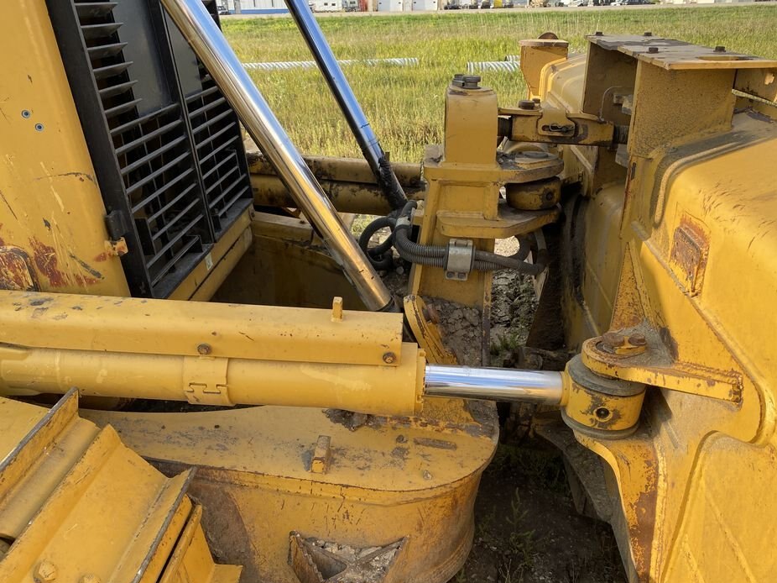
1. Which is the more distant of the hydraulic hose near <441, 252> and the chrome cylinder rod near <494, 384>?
the hydraulic hose
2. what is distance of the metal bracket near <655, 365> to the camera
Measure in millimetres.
1973 mm
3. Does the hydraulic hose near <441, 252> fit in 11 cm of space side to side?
yes
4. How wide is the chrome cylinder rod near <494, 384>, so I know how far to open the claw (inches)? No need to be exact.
3 in
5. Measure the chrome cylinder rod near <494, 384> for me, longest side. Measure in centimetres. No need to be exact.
32 cm
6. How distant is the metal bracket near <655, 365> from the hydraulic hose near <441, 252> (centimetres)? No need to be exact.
80 cm
